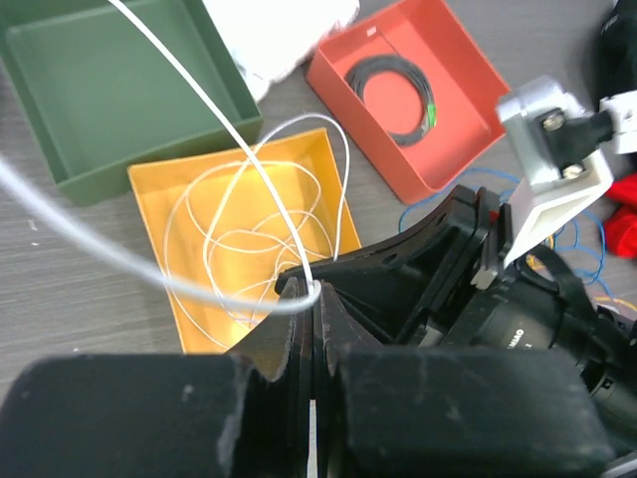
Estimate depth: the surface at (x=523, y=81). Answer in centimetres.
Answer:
55.5 centimetres
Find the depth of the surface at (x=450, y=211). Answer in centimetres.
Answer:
17.0 centimetres
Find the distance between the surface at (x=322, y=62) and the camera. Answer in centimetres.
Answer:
40.6 centimetres
